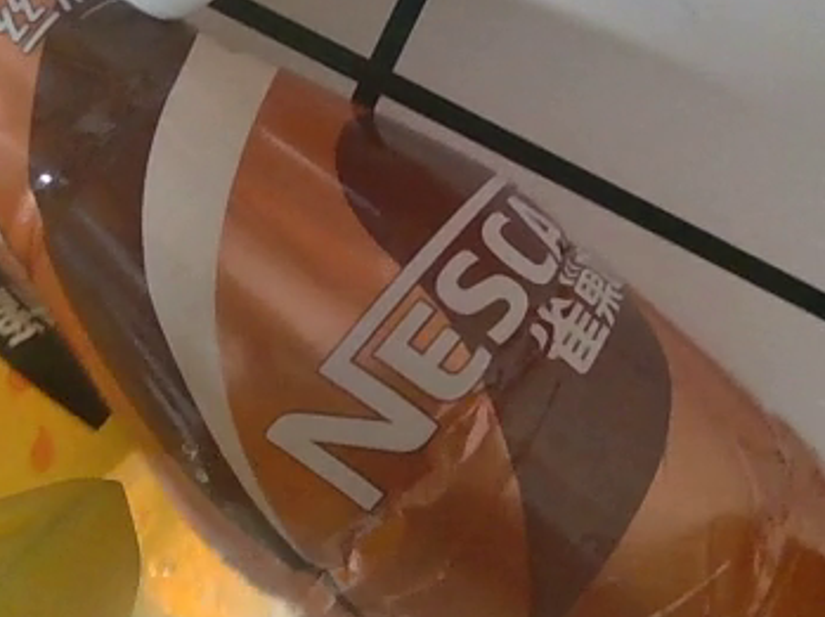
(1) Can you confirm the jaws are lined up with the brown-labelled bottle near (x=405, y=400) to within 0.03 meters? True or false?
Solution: True
